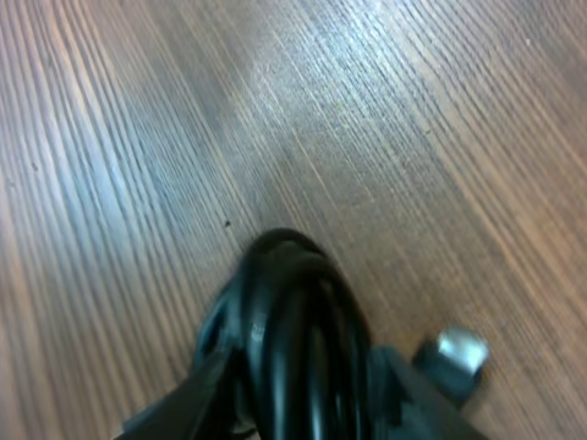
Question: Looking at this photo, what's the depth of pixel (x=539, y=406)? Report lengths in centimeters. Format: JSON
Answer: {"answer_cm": 13.1}

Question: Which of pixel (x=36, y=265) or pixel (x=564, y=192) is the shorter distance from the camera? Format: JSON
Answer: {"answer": "pixel (x=564, y=192)"}

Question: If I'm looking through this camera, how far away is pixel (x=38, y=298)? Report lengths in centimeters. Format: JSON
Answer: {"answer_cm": 21.3}

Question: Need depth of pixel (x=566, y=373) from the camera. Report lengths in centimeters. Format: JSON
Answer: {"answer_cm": 13.0}

